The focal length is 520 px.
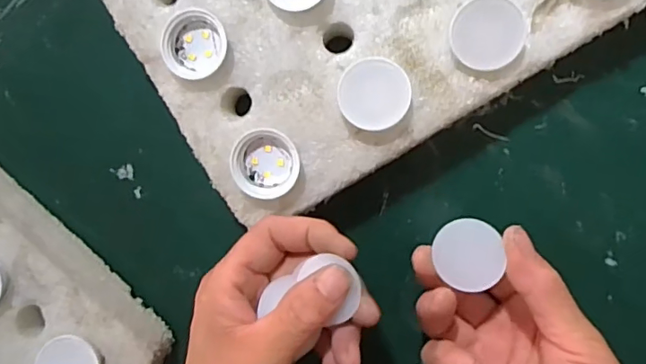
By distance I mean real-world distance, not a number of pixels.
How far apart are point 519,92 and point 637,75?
0.204 feet

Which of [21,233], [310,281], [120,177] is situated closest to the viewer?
[310,281]

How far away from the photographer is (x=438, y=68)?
0.851ft

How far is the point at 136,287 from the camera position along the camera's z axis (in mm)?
310

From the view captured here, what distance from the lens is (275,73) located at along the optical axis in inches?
10.38

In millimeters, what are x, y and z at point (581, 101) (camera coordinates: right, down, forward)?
(141, -45, 292)

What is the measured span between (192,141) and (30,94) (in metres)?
0.122

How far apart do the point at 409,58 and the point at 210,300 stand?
5.98 inches

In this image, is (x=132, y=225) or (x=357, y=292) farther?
(x=132, y=225)

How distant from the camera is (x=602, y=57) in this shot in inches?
11.35

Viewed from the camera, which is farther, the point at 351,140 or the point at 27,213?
the point at 27,213

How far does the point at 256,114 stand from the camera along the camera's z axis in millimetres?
265

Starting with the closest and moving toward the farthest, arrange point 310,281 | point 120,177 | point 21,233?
point 310,281, point 21,233, point 120,177

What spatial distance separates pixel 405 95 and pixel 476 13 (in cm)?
5.0

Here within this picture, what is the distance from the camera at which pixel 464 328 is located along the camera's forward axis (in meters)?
0.279

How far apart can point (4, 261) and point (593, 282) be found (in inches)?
12.50

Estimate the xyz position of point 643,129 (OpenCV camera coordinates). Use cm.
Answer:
(17.2, -2.9, 29.1)

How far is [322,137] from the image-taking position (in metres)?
0.266

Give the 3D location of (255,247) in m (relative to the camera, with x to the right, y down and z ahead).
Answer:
(-0.033, 0.032, 0.257)

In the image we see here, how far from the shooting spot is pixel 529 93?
29.1 cm

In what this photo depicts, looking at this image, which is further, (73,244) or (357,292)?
(73,244)

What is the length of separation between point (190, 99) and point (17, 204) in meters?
0.124

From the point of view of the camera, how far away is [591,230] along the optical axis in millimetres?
296
